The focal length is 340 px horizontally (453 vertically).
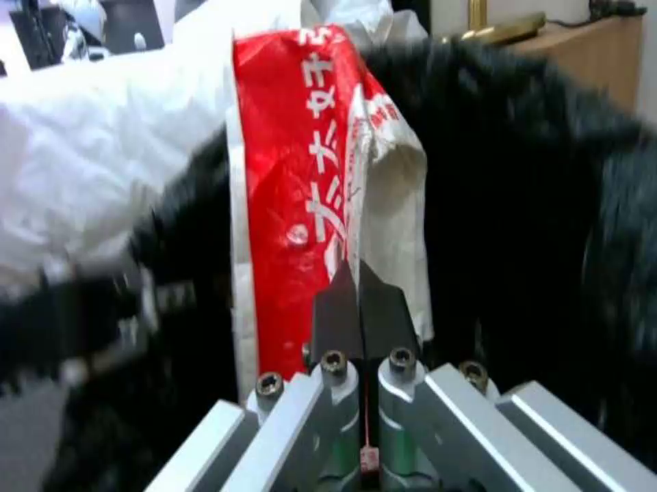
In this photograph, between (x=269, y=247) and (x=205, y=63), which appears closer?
(x=269, y=247)

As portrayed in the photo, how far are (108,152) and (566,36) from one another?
732 mm

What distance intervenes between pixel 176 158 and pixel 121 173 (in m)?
0.089

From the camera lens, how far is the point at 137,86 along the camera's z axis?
56.8 cm

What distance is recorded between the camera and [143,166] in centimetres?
57.3

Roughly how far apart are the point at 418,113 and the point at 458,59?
1.04 inches

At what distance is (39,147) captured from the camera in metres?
0.509

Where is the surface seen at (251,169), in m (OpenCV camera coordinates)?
(-0.034, -0.024, 0.149)

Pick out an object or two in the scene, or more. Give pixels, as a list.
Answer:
- red-and-white packet (308, 185)

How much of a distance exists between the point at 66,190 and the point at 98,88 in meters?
0.134

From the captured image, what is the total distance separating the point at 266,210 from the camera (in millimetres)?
149

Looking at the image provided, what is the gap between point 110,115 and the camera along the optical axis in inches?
21.60

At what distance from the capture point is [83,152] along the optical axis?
533mm

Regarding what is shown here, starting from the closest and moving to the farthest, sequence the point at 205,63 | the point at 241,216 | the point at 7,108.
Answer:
the point at 241,216 → the point at 7,108 → the point at 205,63

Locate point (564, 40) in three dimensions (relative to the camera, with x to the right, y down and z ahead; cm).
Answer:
(33.7, -21.6, 47.7)

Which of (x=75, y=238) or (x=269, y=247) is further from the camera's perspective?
(x=75, y=238)

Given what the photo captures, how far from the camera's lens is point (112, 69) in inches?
22.19

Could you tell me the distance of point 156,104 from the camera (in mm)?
578
